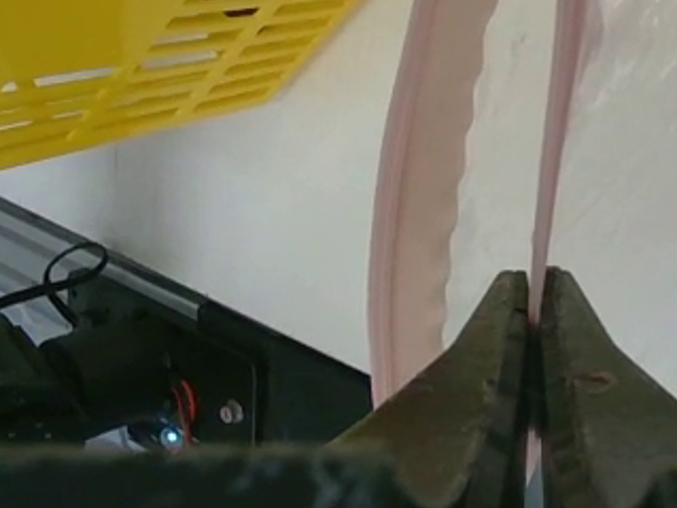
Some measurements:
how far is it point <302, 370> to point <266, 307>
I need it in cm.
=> 4.1
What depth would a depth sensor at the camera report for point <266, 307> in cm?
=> 52.5
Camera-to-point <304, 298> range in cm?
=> 50.1
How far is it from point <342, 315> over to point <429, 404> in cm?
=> 39.1
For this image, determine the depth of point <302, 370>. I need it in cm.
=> 51.4
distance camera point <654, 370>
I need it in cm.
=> 35.1
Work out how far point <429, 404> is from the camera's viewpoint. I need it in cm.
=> 9.1
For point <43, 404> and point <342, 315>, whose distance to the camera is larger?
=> point <43, 404>
